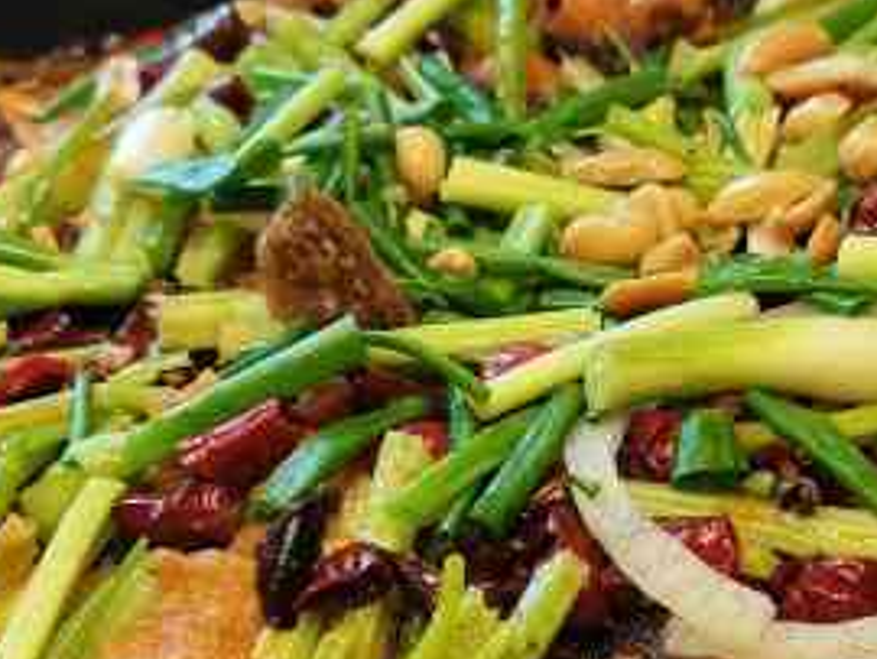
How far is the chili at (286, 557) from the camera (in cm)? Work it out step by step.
Edges: (311, 499), (278, 630)
Real size ≈ 1.7 cm
Size in pixels = √((311 - 278)² + (630 - 499)²) = 135 px
Focal length ≈ 2280 px
Distance from the camera = focal length · real size / size in pixels = 2280 · 1.7 / 135 = 28.7 cm
